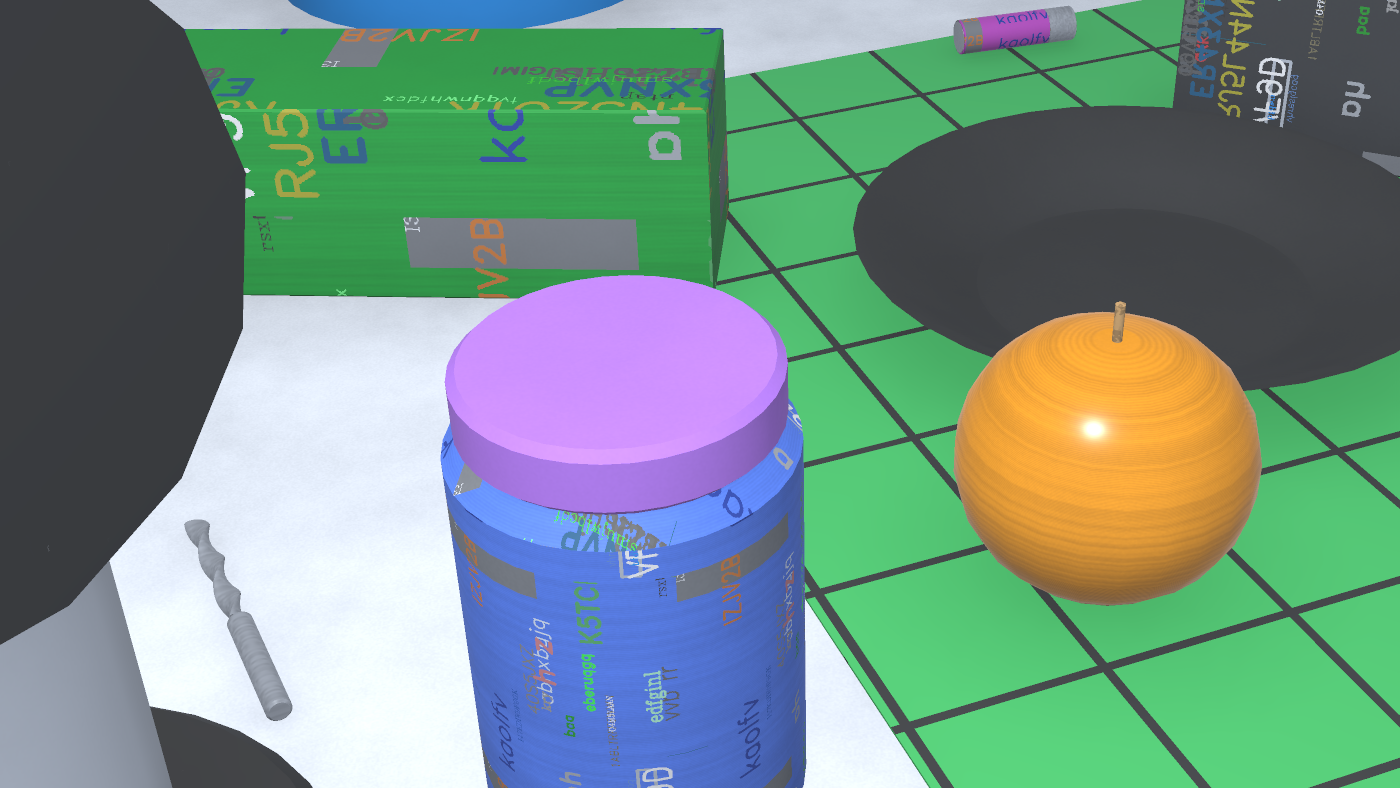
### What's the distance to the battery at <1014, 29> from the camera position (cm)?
approximately 76.1 centimetres

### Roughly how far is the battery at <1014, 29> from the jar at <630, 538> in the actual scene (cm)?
approximately 47.8 centimetres

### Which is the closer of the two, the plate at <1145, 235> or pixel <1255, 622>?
pixel <1255, 622>

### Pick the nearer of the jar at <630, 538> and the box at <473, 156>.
the jar

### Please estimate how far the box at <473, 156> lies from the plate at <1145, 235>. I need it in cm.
approximately 22.9 centimetres

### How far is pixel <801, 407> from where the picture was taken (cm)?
approximately 55.1 centimetres

